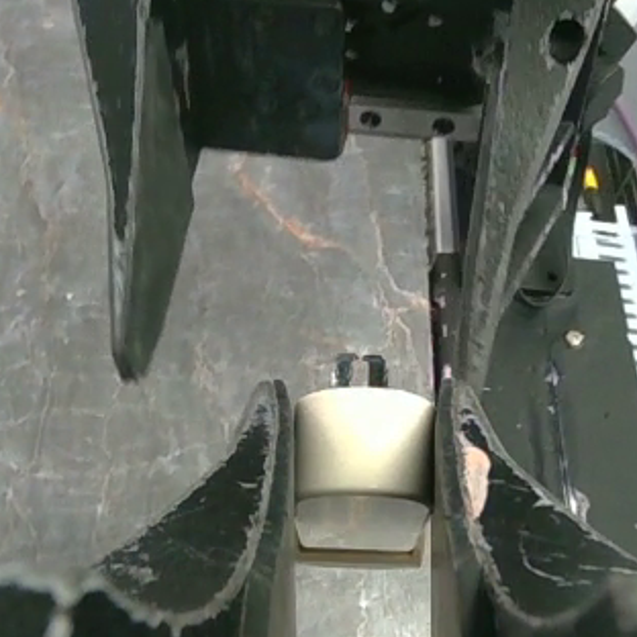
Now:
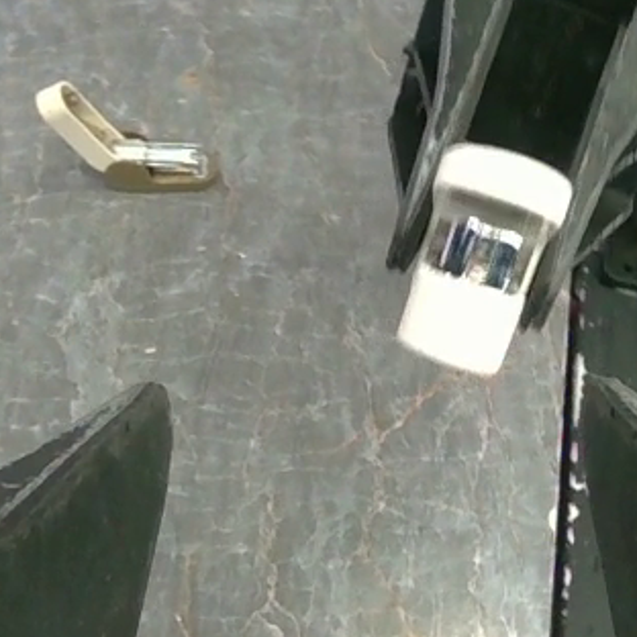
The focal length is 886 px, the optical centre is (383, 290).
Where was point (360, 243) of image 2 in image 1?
[201, 270]
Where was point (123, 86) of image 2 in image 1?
out of view
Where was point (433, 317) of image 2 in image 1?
moved
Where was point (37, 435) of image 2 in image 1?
out of view
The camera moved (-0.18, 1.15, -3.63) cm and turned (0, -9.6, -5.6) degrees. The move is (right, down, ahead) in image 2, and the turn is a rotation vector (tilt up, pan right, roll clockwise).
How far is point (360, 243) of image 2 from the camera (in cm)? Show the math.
Same point in image 1: (201, 270)
Lens distortion: small
Without the rotation = (201, 270) rotated by (0, 9.6, 5.6) degrees = (354, 260)
Parallax in y = 260 - 243 = 17 px
Pixels from centre = 260 - 290 = -30 px
Depth = (focal length * move down - pixels from centre * move ahead) / parallax = (886 * 1.15 - (-30) * (-3.63)) / 17 = (1018.9 - 108.9) / 17 = 910 / 17 = 53.5 cm
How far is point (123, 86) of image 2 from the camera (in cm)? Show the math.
Same point in image 1: out of view, so can't triangulate
Depth ~ 58.0 cm
